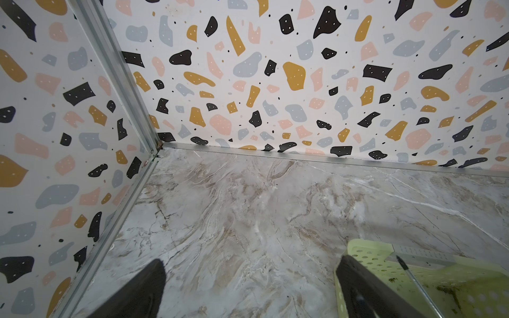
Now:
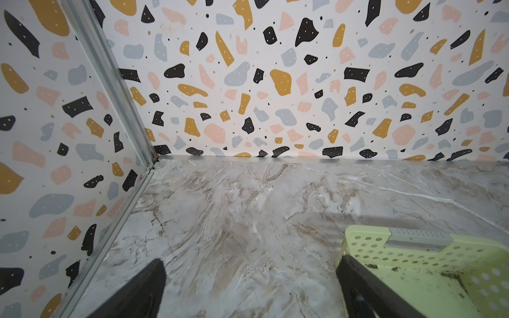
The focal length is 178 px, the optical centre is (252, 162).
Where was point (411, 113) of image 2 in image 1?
[430, 117]
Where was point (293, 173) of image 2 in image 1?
[298, 172]
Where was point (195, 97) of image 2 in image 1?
[202, 86]
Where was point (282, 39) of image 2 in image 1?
[300, 30]
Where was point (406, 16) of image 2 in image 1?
[443, 11]
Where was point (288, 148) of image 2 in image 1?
[295, 144]
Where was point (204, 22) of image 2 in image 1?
[215, 5]
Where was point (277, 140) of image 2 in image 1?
[284, 135]
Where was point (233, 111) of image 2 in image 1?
[241, 103]
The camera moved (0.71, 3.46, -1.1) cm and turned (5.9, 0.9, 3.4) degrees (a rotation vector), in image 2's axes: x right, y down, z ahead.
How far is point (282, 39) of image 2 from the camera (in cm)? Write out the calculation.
Match in image 1: (300, 30)
Lens distortion: small, but non-square pixels can throw off triangulation
Estimated depth ~ 34.2 cm
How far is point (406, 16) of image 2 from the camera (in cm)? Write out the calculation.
Match in image 1: (443, 11)
Lens distortion: small, but non-square pixels can throw off triangulation
Estimated depth ~ 31.7 cm
